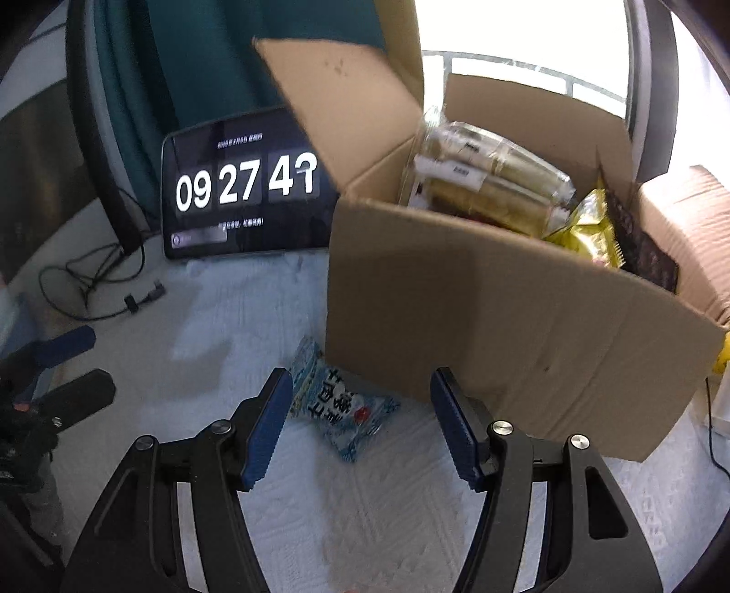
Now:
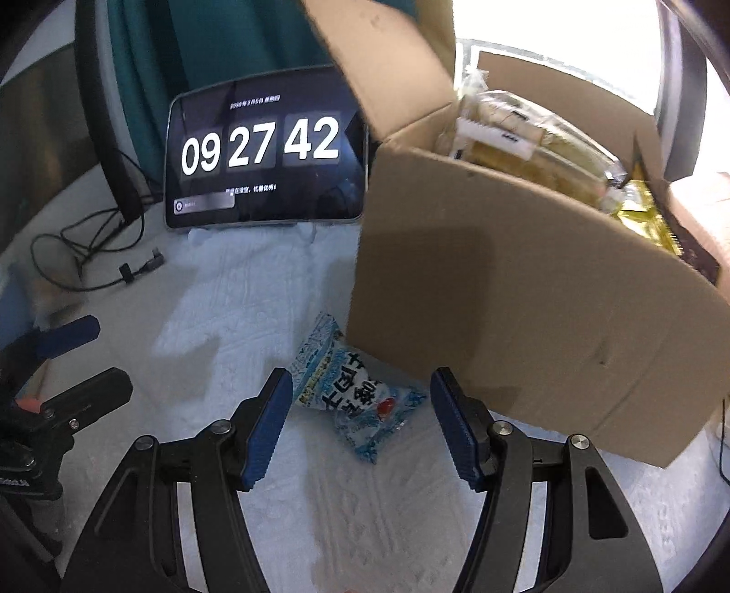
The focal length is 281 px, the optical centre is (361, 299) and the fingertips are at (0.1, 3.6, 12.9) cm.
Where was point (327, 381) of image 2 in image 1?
[311, 394]
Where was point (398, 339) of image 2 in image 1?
[368, 356]
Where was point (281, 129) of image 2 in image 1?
[265, 166]
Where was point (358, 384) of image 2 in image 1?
[337, 396]
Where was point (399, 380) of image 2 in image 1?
[372, 390]
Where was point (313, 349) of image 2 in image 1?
[299, 368]
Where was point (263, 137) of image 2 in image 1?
[249, 175]
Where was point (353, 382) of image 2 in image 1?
[332, 394]
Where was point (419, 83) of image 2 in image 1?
[382, 122]
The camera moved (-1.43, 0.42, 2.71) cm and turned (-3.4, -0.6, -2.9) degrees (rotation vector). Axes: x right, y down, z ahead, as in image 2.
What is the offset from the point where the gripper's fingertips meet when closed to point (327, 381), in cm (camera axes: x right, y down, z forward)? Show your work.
Same point in image 1: (311, 394)
Lens distortion: too large to triangulate
Depth by eye ≈ 15.2 cm
Right of the camera ≈ -1.9 cm
Down from the camera ≈ 4.6 cm
From the fingertips = (right, down, depth) - fingertips = (-1.9, 4.6, 15.2) - (0.1, 3.6, 12.9) = (-2.0, 1.0, 2.3) cm
Between the fingers? no
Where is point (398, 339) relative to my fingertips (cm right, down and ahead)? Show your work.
Same point in image 1: (368, 356)
Lens distortion: small
Corrected for the turn = (368, 356) rotated by (3.4, 0.6, 2.9) degrees = (368, 339)
Disparity in x = 368 - 398 = -30 px
Pixels from centre = 368 - 361 = 7 px
Depth = (focal length × move right - pixels from centre × move ahead) / disparity = (281 × (-1.43) - 7 × 2.71) / (-30) = (-401.83 - 18.97) / (-30) = -420.8 / (-30) = 14.0 cm
Right of the camera = (x - centre x) × depth / focal length = (398 - 361) × 14.0 / 281 = 1.8 cm
Down from the camera = (y - centre y) × depth / focal length = (339 - 299) × 14.0 / 281 = 2.0 cm
From the fingertips = (right, down, depth) - fingertips = (1.8, 2.0, 14.0) - (0.1, 3.6, 12.9) = (1.7, -1.6, 1.1) cm
Between the fingers? maybe
